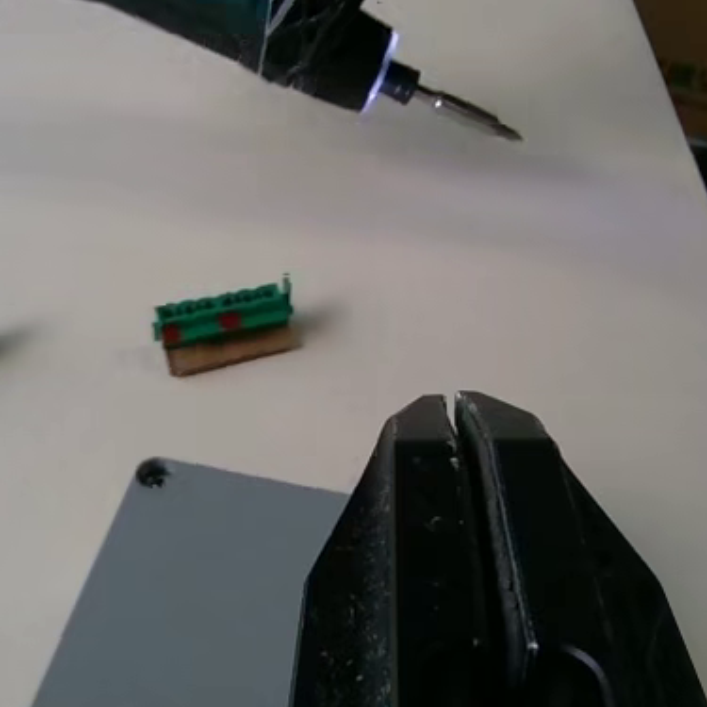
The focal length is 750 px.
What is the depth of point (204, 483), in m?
0.191
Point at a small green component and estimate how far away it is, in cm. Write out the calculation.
Position in the image: (181, 323)
Edge pixels: (154, 331), (290, 299)
Apparent size = sqrt((290 - 154)^2 + (331 - 299)^2) = 140 px
Physical size ≈ 4.7 cm
Distance = focal length * physical size / apparent size = 750 * 4.7 / 140 = 25.2 cm
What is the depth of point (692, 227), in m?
0.346
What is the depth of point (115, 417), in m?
0.242
